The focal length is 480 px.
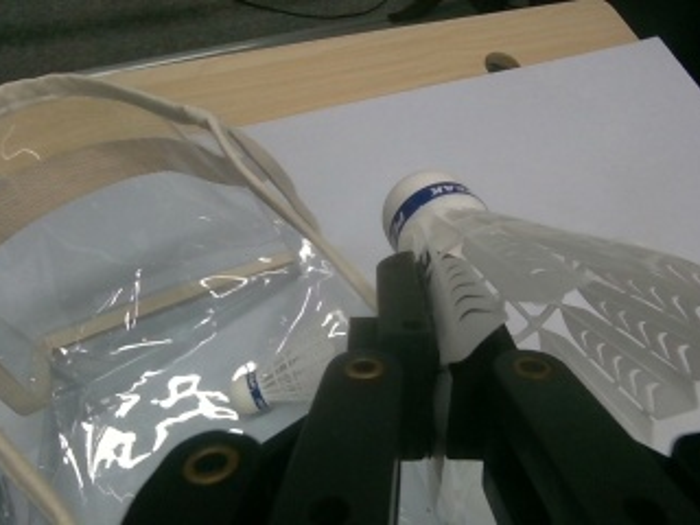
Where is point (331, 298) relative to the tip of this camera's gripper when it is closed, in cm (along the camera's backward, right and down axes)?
(-26.4, -3.0, 2.1)

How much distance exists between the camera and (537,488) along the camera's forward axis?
0.184ft

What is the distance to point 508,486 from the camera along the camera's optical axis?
6.7cm

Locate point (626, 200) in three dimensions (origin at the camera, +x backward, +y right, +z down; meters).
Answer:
(-0.485, 0.293, -0.066)

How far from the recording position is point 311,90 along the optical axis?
481mm

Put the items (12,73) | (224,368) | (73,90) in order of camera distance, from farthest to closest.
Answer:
1. (12,73)
2. (224,368)
3. (73,90)

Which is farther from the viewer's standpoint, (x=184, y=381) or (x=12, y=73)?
(x=12, y=73)

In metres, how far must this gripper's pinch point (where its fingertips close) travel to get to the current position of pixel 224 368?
0.260

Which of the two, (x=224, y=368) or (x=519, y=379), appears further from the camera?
(x=224, y=368)

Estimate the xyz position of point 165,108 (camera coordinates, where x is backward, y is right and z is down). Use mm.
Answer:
(-203, -77, -65)

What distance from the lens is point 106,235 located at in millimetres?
350

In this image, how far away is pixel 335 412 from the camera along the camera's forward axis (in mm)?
63

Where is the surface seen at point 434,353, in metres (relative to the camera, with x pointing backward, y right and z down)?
(-0.081, 0.015, 0.016)

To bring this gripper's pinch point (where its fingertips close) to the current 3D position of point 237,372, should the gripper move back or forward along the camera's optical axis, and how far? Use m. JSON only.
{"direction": "forward", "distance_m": 0.228}

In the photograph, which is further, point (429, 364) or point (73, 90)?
point (73, 90)

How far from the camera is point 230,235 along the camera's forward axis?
377 millimetres

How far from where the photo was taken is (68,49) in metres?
1.217

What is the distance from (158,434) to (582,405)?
1.033ft

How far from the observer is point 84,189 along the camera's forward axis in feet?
0.816

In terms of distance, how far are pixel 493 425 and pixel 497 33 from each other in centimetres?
61.2

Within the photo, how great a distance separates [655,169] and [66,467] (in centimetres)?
60.4

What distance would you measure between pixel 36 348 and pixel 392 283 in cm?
29.7

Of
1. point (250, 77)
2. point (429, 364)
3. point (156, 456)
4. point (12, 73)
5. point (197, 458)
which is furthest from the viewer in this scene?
point (12, 73)

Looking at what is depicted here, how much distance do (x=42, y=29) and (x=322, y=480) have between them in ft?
4.989

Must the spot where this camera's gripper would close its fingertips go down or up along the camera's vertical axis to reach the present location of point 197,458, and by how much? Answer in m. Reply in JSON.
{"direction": "down", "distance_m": 0.017}

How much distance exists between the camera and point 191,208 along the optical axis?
37.7 centimetres

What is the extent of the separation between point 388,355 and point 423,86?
49.5 cm
